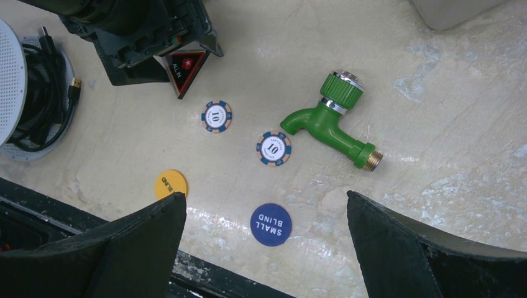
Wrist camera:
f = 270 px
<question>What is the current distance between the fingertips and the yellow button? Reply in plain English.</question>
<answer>That's about 22.8 cm.</answer>
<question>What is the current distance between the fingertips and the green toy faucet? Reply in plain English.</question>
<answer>That's about 14.6 cm.</answer>
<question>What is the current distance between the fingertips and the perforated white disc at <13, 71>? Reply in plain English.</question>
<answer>That's about 39.3 cm.</answer>
